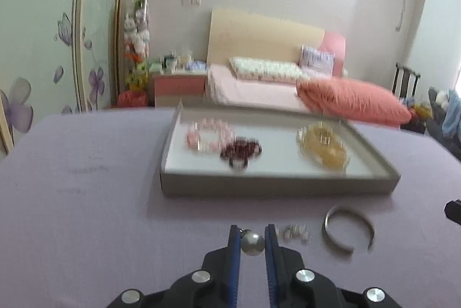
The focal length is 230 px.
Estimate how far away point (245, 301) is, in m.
0.165
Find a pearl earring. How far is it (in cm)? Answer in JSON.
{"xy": [252, 243], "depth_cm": 11.4}
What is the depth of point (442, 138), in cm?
156.0
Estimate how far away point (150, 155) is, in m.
0.299
